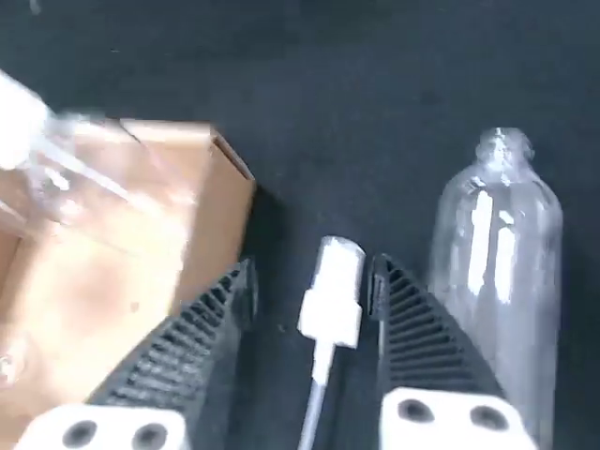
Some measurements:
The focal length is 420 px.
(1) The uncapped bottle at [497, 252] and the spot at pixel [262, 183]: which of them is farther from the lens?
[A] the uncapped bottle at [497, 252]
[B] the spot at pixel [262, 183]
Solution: [B]
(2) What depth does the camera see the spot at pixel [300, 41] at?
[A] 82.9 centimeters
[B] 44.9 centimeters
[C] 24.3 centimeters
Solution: [C]
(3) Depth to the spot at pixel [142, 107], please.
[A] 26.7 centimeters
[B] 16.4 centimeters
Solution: [A]
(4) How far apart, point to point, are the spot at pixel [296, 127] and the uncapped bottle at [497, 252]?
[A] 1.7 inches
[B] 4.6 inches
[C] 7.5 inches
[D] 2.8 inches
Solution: [B]
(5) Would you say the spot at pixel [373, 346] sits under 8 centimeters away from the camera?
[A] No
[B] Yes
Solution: [A]
